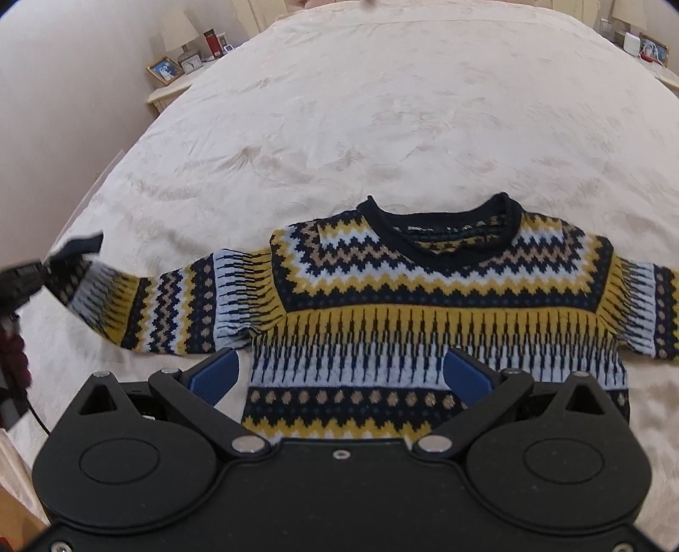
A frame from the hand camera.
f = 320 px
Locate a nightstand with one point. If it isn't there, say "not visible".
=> (170, 91)
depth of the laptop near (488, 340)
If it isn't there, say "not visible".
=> not visible
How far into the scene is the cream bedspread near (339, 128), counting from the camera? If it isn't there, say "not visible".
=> 49.4 centimetres
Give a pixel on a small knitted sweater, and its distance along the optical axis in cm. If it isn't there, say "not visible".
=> (424, 306), 30.0 centimetres
